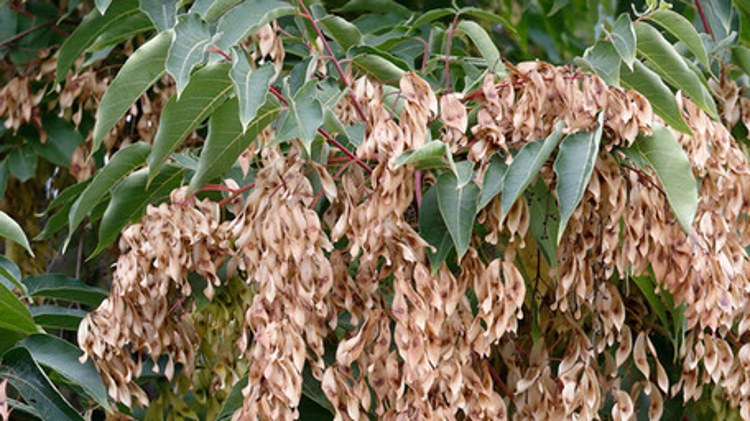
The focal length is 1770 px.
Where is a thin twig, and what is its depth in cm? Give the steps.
Pixel: (449, 48)
Endpoints: (446, 92), (456, 12)
Size in pixels = √((456 − 446)² + (92 − 12)²) = 81 px
True size ≈ 6.3 cm
Distance = focal length × true size ÷ size in pixels = 1770 × 6.3 ÷ 81 = 137.7 cm
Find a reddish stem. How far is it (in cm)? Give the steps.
Pixel: (326, 135)
Endpoints: (268, 87), (372, 171)
Size in pixels = √((372 − 268)² + (171 − 87)²) = 134 px
True size ≈ 9.6 cm
Distance = focal length × true size ÷ size in pixels = 1770 × 9.6 ÷ 134 = 126.8 cm
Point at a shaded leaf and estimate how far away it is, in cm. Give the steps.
Pixel: (574, 170)
Endpoints: (558, 237), (601, 117)
Size in pixels = √((601 − 558)² + (237 − 117)²) = 127 px
True size ≈ 8.6 cm
Distance = focal length × true size ÷ size in pixels = 1770 × 8.6 ÷ 127 = 119.9 cm
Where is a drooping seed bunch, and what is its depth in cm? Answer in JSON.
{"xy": [477, 306], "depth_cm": 130.8}
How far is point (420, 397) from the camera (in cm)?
120.1
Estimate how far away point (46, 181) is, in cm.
196.2
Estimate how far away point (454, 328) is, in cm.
126.1
